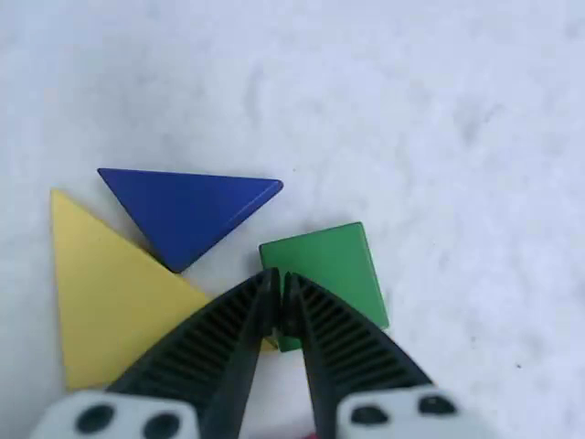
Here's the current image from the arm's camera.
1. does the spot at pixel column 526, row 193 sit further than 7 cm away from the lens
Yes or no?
Yes.
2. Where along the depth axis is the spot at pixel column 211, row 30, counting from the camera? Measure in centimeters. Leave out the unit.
16.1
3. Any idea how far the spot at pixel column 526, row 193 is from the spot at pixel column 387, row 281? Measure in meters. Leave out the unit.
0.057
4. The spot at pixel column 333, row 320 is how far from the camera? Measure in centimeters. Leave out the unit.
10.6
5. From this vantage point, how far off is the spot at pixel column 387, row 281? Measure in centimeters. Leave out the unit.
14.0
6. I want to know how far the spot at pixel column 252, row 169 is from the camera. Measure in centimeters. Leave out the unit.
15.0
